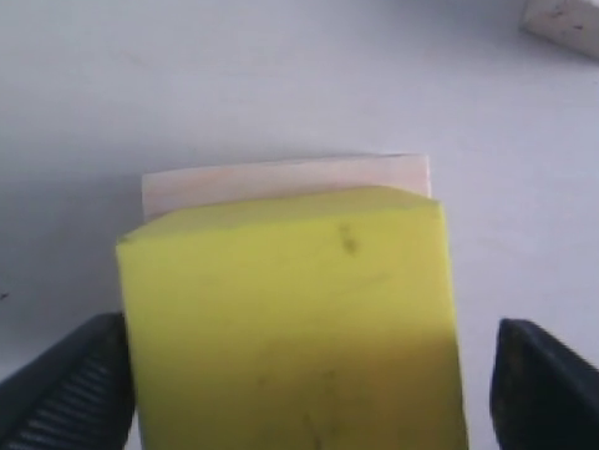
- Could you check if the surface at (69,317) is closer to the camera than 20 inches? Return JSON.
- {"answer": true}
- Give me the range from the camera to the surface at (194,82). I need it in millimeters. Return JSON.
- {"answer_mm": 240}
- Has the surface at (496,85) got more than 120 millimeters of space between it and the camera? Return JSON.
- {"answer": true}
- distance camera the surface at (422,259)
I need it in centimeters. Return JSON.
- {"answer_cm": 11.3}
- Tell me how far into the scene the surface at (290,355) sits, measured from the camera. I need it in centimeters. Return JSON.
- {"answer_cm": 11.4}
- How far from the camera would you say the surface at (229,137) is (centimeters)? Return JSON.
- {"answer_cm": 24.3}
